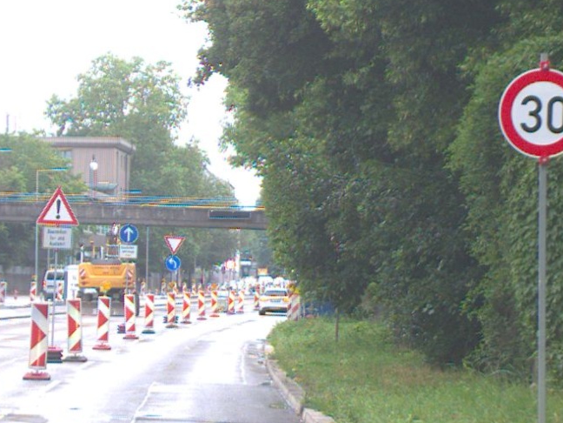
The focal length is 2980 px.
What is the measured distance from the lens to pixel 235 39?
46086mm

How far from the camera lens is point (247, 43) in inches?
1768

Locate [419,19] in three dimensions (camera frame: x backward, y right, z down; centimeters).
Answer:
(-3909, 180, -248)

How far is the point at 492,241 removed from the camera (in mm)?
42804

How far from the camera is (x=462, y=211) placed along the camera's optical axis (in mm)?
44572

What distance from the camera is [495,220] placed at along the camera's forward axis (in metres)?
42.8

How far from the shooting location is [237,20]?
148ft

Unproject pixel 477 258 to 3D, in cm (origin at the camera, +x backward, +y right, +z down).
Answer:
(-4380, 287, 68)

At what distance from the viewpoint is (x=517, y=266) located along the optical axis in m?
36.8

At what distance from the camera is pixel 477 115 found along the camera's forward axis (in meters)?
39.7

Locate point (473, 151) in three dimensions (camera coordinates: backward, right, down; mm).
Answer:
(-36997, 2382, -745)

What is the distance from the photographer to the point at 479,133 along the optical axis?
133 feet
